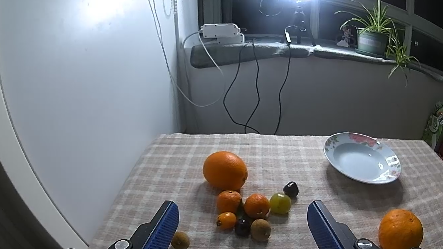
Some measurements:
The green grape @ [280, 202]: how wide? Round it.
Just about 0.03 m.
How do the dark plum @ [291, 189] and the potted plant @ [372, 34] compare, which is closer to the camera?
Going with the dark plum.
